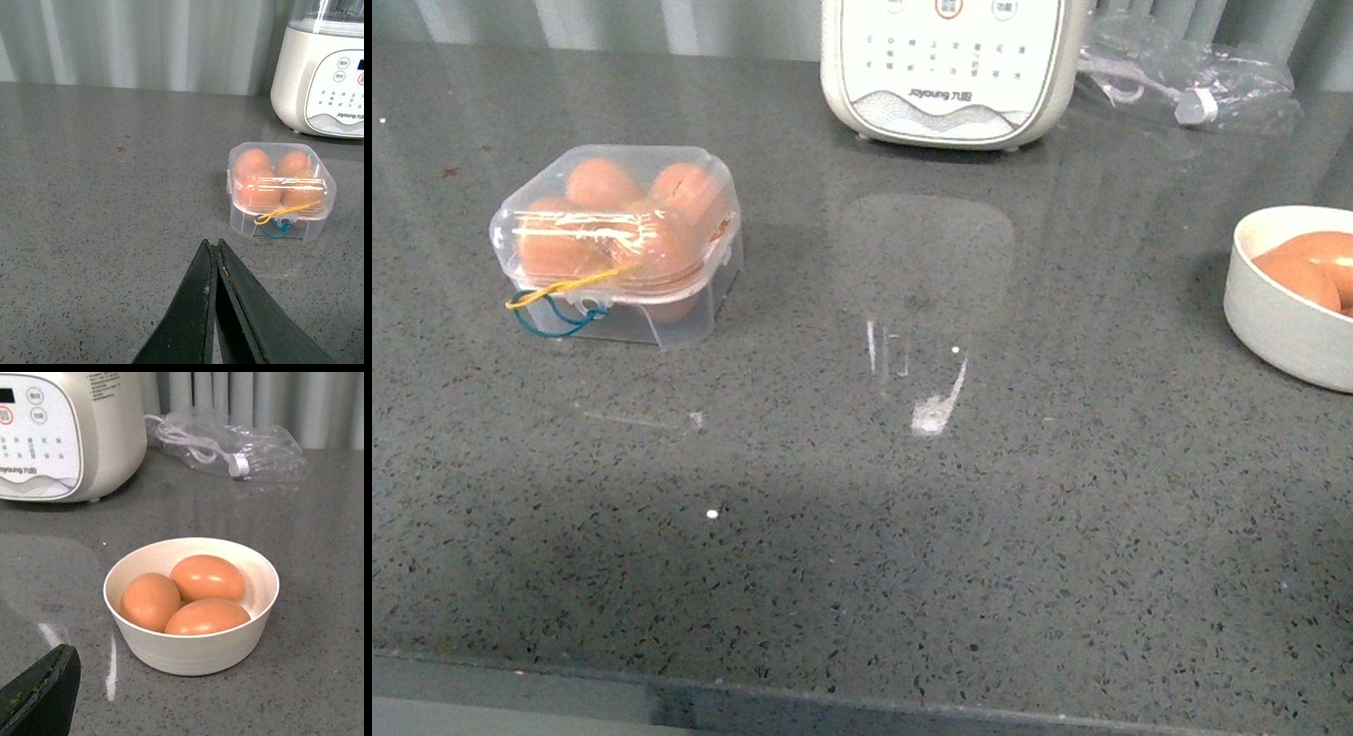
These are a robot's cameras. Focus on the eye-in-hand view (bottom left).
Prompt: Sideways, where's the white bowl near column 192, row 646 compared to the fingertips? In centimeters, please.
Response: It's 2.1cm to the left.

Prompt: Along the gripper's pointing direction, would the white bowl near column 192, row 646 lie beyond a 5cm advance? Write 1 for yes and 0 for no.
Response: 1

